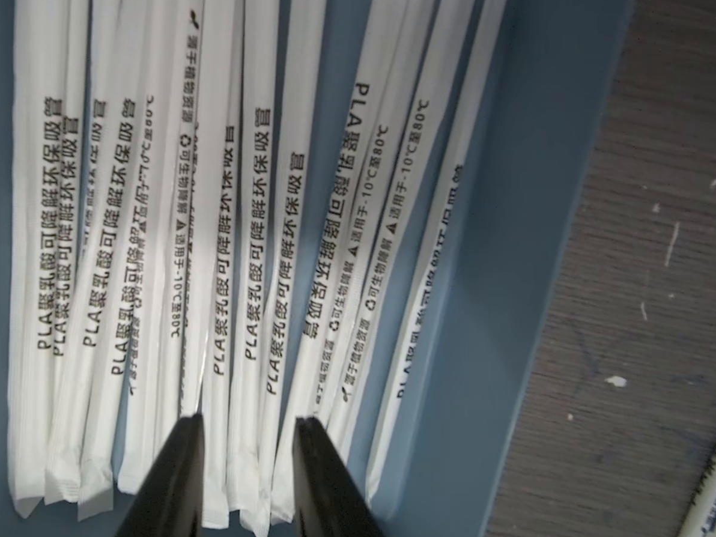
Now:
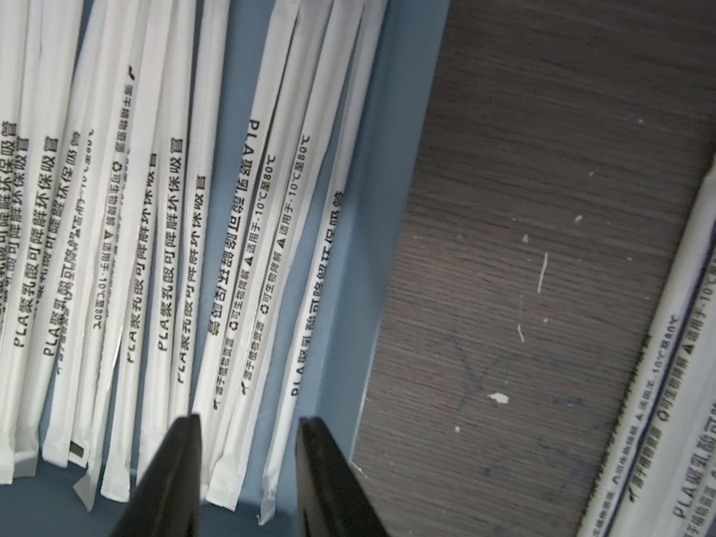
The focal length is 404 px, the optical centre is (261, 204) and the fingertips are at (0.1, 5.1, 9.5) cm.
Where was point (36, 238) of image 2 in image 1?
[91, 236]
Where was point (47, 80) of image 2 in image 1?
[102, 45]
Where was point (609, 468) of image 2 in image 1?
out of view
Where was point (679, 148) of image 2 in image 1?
out of view
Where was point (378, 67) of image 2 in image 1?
[508, 14]
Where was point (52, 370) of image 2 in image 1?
[122, 390]
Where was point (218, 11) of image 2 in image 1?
out of view
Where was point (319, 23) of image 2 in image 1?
out of view
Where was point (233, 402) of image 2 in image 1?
[330, 410]
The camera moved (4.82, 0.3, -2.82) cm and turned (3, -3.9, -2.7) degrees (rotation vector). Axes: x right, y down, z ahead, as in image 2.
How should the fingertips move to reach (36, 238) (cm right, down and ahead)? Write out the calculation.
Match in image 1: (91, 236)
Lens distortion: small
With the camera's turn undone = (91, 236) rotated by (-3, 3.9, 2.7) degrees = (120, 249)
Disparity in x = 120 - 36 = 84 px
Pixels from centre = 120 - 261 = -141 px
Depth = (focal length * move right - pixels from centre * move ahead) / disparity = (404 * 4.82 - (-141) * (-2.82)) / 84 = (1947.28 - 397.62) / 84 = 1549.66 / 84 = 18.4 cm
Right of the camera ≈ -10.2 cm
Down from the camera ≈ 1.4 cm
From the fingertips = (right, down, depth) - fingertips = (-10.2, 1.4, 18.4) - (0.1, 5.1, 9.5) = (-10.3, -3.7, 8.9) cm
Between the fingers? no
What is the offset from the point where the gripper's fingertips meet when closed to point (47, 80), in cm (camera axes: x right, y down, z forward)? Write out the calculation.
Match in image 1: (102, 45)
Lens distortion: small
With the camera's turn undone = (102, 45) rotated by (-3, 3.9, 2.7) degrees = (142, 66)
Disparity in x = 142 - 47 = 95 px
Pixels from centre = 142 - 261 = -119 px
Depth = (focal length * move right - pixels from centre * move ahead) / disparity = (404 * 4.82 - (-119) * (-2.82)) / 95 = (1947.28 - 335.58) / 95 = 1611.7 / 95 = 17.0 cm
Right of the camera ≈ -9.0 cm
Down from the camera ≈ -4.8 cm
From the fingertips = (right, down, depth) - fingertips = (-9.0, -4.8, 17.0) - (0.1, 5.1, 9.5) = (-9.1, -9.9, 7.5) cm
Between the fingers? no
